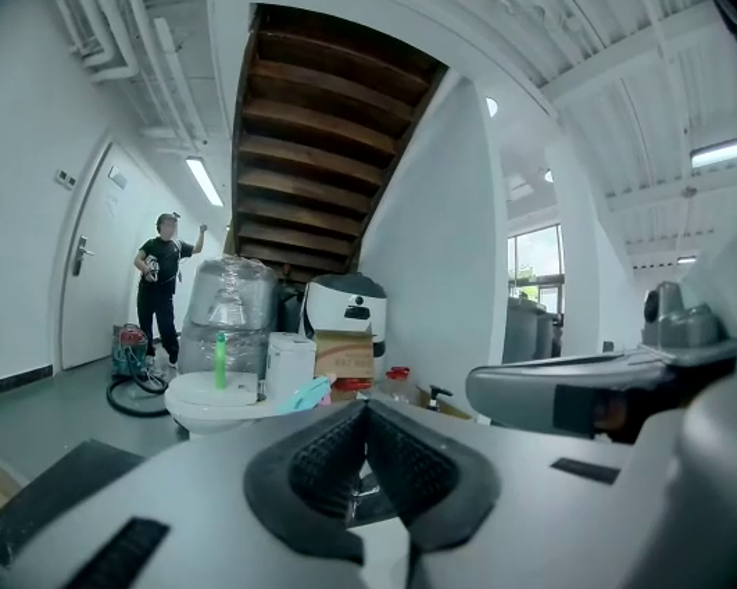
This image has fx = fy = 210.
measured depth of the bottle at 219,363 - 2.3 ft
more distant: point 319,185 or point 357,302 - Point 319,185
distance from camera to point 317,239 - 6.8 ft
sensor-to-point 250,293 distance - 3.7 ft
